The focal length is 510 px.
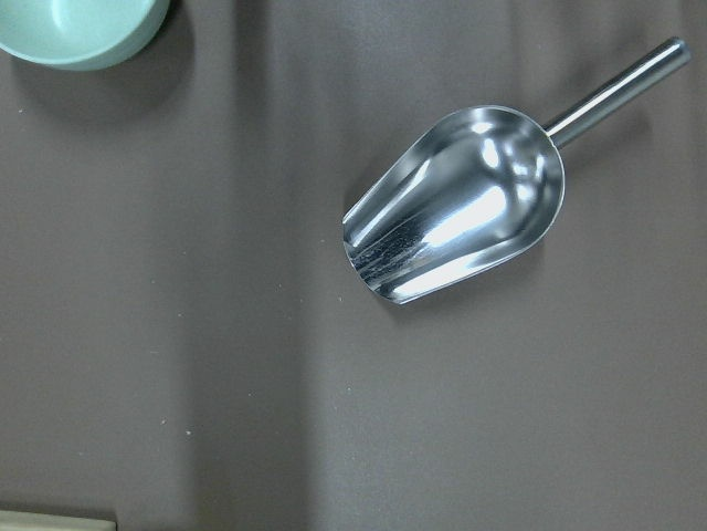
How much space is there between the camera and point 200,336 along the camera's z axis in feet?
1.182

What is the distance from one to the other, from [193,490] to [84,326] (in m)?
0.139

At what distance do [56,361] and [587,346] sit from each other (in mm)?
372

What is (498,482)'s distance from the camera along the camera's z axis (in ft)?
1.147

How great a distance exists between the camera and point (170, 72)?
36.4 centimetres

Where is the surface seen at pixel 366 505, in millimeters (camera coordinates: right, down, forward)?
(8, 167, 353)

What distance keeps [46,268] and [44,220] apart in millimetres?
34

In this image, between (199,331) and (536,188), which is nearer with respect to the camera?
(536,188)

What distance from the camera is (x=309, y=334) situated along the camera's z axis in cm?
35.7

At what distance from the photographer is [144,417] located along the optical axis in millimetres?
361

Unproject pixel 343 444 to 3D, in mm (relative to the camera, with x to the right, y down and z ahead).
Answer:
(-8, 125, 355)

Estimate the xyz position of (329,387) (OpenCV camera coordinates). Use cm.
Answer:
(-1.8, 8.6, 35.6)

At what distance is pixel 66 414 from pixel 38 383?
0.100ft

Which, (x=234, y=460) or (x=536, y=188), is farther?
(x=234, y=460)

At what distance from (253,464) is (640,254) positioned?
0.303m

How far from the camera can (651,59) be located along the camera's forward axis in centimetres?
30.0

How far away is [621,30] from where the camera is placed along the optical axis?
0.351 meters

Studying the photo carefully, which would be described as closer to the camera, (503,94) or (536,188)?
(536,188)

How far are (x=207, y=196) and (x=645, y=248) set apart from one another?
0.305m

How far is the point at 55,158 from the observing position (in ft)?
1.204

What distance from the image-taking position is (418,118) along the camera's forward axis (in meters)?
0.356
